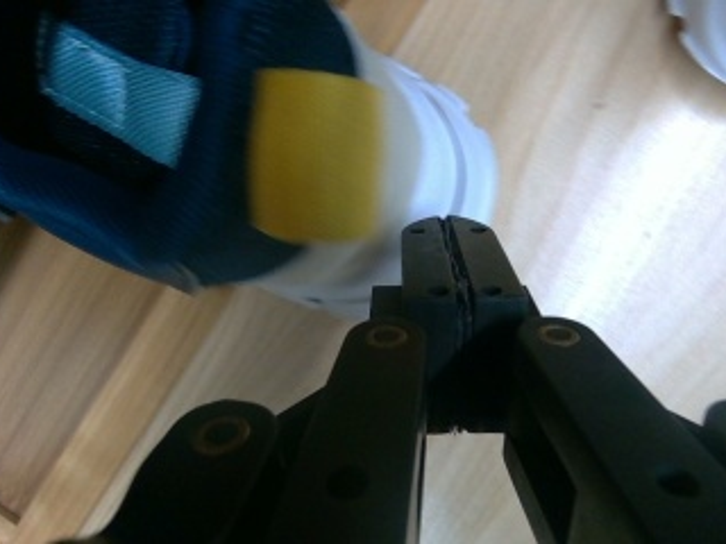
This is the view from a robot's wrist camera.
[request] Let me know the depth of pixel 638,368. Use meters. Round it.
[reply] 0.17 m
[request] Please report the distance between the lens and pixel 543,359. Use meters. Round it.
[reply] 0.07 m
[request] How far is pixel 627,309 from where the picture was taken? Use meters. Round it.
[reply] 0.17 m
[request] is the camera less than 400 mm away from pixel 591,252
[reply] yes
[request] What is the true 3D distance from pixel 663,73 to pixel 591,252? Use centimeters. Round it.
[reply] 7 cm
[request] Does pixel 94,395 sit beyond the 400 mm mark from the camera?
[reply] no
